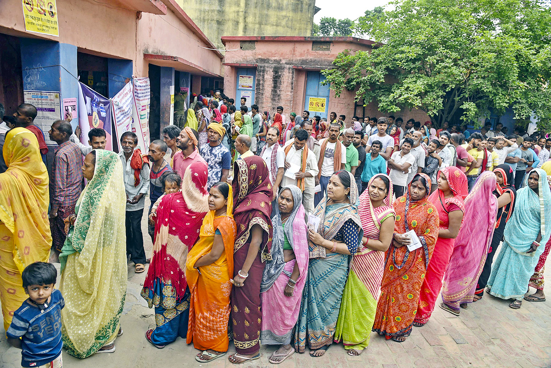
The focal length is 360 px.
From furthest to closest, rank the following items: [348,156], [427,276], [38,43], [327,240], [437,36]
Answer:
[437,36], [348,156], [38,43], [427,276], [327,240]

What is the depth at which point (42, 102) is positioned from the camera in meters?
5.22

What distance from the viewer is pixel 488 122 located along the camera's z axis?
1312 centimetres

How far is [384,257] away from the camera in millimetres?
3479

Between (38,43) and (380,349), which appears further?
(38,43)

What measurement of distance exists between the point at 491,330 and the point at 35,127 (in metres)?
5.84

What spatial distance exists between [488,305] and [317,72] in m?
11.0

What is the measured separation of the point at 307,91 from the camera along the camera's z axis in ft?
46.7

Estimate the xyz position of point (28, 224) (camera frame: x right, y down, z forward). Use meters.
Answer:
(-2.17, 0.35, 3.17)

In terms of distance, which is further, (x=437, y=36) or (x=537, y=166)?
(x=437, y=36)

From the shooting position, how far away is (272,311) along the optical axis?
325cm

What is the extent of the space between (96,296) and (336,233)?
212 centimetres

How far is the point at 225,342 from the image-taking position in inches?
127

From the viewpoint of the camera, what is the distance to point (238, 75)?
15.0 metres

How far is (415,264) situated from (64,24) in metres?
5.68

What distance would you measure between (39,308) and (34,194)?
4.24 feet

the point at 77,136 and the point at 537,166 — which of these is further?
the point at 537,166

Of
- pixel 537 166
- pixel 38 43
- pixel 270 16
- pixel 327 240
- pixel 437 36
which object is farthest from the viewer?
pixel 270 16

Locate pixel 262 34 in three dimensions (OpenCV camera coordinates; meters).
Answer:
(-0.80, -9.14, 22.06)

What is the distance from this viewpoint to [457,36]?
11312mm

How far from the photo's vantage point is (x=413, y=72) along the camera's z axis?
12469mm

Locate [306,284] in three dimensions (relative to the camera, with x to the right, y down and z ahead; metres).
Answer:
(0.29, 0.92, 3.32)

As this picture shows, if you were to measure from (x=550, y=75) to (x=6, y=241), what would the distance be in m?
13.8
